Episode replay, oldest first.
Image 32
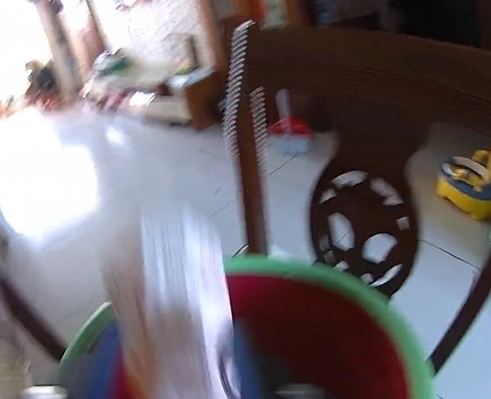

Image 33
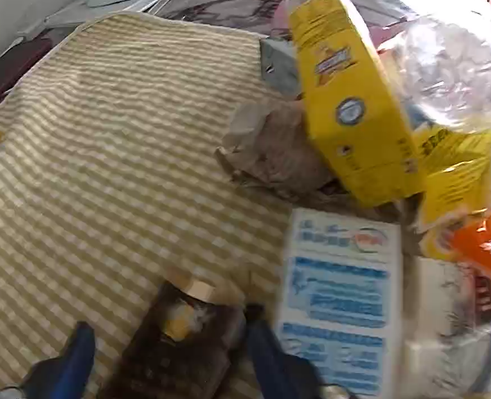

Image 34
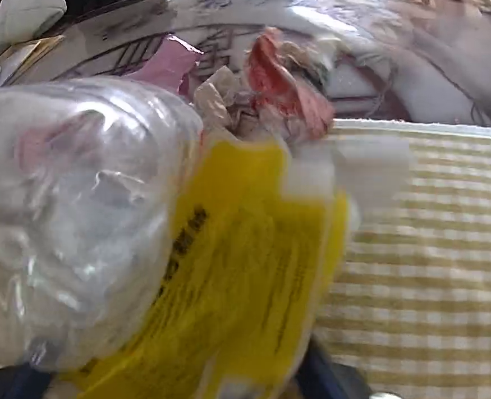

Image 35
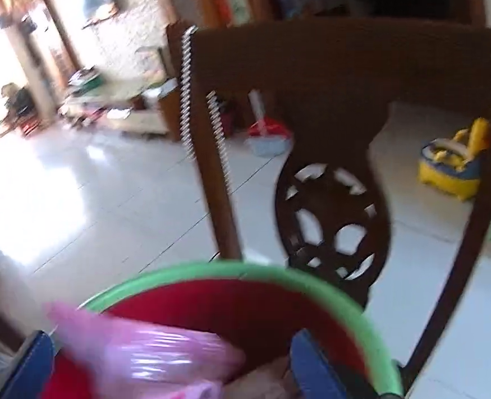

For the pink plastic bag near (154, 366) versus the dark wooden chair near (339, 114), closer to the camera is the pink plastic bag.
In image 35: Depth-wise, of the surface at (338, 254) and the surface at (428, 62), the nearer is the surface at (428, 62).
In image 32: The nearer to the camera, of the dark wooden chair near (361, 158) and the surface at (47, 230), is the dark wooden chair near (361, 158).
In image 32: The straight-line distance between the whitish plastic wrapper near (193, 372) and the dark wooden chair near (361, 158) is 1.2 ft.
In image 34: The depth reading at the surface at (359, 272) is 0.5 ft.
